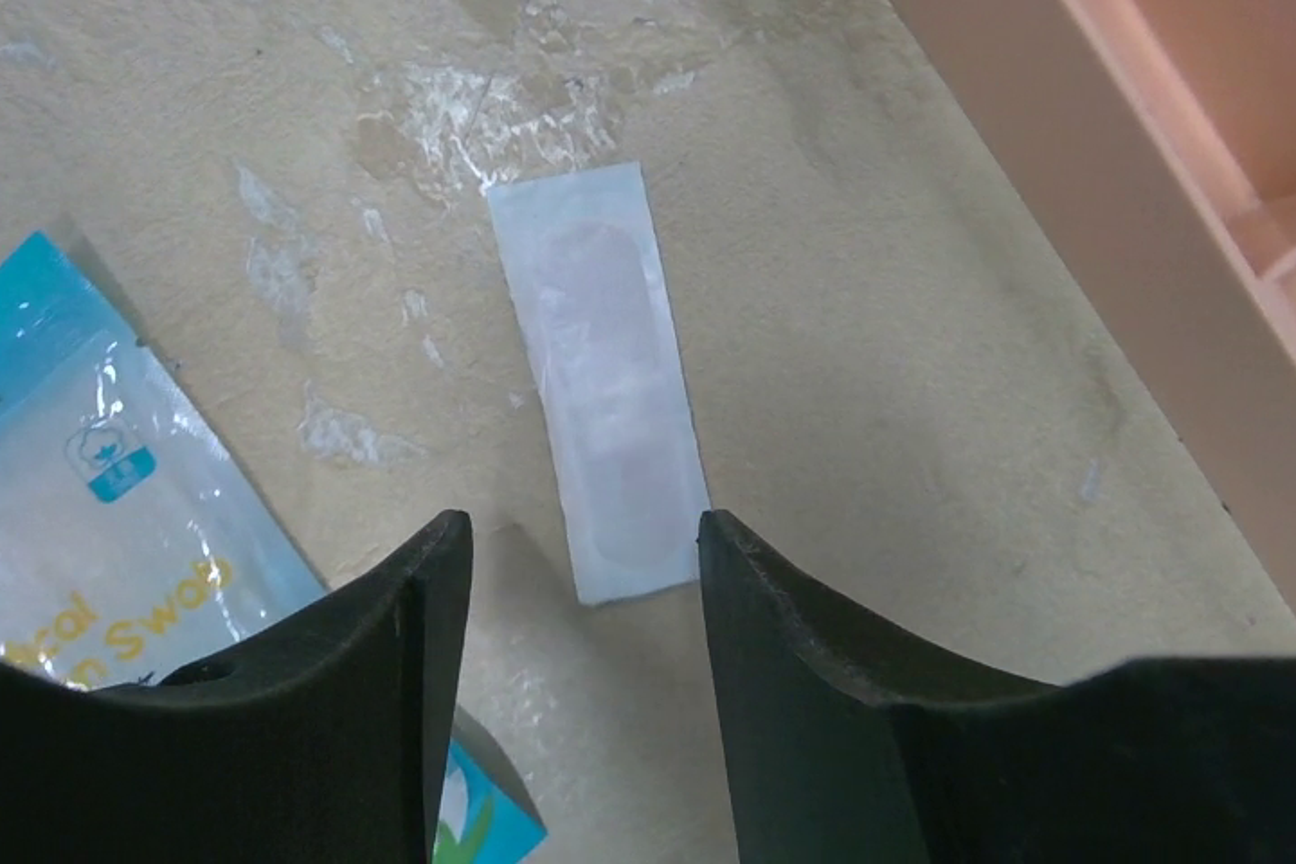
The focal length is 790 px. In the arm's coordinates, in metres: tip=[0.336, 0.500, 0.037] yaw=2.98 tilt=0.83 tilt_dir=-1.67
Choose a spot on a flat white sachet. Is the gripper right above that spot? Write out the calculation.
Flat white sachet: at (607, 405)
Going straight down, the gripper lands at: (591, 508)
Offset right in the picture ≈ 0.004 m
Offset up in the picture ≈ 0.022 m
Picture right, in the arm's axes = (cos(yaw), sin(yaw)) = (cos(2.98), sin(2.98)) = (-0.987, 0.161)
Picture up, in the arm's axes = (-sin(yaw), cos(yaw)) = (-0.161, -0.987)
Move = offset right * picture right + offset up * picture up = 0.004 * (-0.987, 0.161) + 0.022 * (-0.161, -0.987) = (-0.007, -0.021) m
Goal = tip + move = (0.336, 0.500) + (-0.007, -0.021) = (0.329, 0.479) m
Length of the move = sqrt((-0.007)^2 + (-0.021)^2) = 0.022 m
Lined up (within 0.02 m)? 0.022 >= 0.02, so no
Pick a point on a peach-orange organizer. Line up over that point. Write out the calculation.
Peach-orange organizer: at (1183, 216)
Going straight down, the gripper lands at: (591, 508)
Offset right in the picture ≈ 0.096 m
Offset up in the picture ≈ 0.053 m
Picture right, in the arm's axes = (cos(yaw), sin(yaw)) = (cos(2.98), sin(2.98)) = (-0.987, 0.161)
Picture up, in the arm's axes = (-sin(yaw), cos(yaw)) = (-0.161, -0.987)
Move = offset right * picture right + offset up * picture up = 0.096 * (-0.987, 0.161) + 0.053 * (-0.161, -0.987) = (-0.103, -0.037) m
Goal = tip + move = (0.336, 0.500) + (-0.103, -0.037) = (0.233, 0.463) m
Length of the move = sqrt((-0.103)^2 + (-0.037)^2) = 0.109 m
Already lined up (within 0.02 m)? 0.109 >= 0.02, so no
